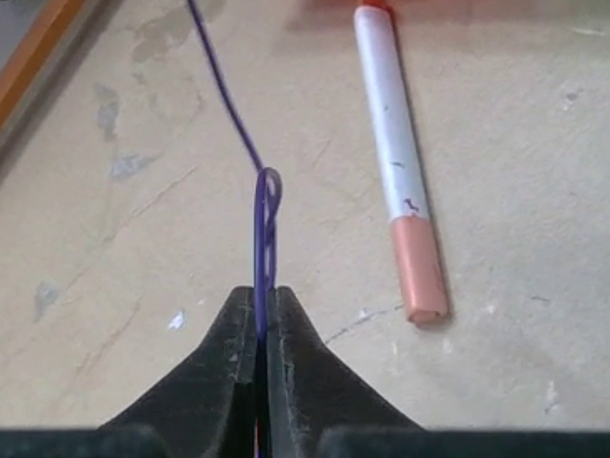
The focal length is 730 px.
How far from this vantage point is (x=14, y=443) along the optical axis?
0.033 m

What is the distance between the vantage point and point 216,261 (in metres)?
0.273

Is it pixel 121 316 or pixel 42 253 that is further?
pixel 42 253

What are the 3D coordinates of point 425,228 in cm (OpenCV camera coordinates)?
(3.6, 0.0, 22.2)

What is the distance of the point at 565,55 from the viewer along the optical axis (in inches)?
8.81

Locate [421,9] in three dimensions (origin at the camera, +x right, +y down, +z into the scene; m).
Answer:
(0.042, -0.079, 0.262)

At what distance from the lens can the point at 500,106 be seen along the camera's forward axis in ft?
0.755

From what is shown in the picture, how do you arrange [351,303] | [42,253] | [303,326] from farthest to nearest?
[42,253] > [351,303] > [303,326]

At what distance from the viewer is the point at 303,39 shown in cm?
29.0

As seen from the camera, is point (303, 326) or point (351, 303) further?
point (351, 303)

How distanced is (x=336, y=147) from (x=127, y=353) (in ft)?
0.373

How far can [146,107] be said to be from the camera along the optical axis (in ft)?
1.087

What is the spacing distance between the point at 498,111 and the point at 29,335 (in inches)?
8.71

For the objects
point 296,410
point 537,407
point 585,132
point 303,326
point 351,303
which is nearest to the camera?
point 296,410

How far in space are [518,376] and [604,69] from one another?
0.305 feet

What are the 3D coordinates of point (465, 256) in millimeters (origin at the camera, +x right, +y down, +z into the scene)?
(47, 8, 218)

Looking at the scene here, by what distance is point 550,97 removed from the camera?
221mm

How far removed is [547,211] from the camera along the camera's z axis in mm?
209

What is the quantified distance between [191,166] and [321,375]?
0.214 meters

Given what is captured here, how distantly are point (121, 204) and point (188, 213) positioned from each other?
0.042m

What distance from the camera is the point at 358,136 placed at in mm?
257

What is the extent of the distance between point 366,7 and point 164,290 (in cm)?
13.1

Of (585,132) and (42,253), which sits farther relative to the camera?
(42,253)
